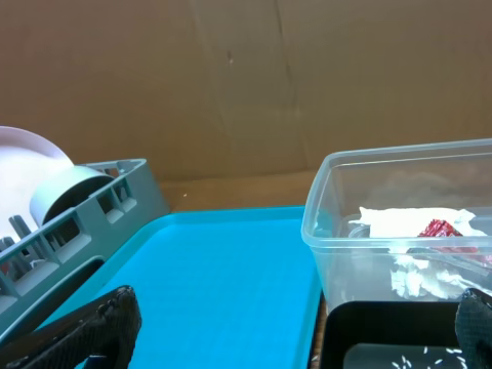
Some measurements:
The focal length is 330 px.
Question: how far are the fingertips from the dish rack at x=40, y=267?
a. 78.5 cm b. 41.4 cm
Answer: b.

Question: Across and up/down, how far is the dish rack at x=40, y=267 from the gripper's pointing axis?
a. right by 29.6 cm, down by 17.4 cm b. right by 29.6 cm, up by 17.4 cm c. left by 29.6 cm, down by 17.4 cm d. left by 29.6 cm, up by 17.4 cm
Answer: c.

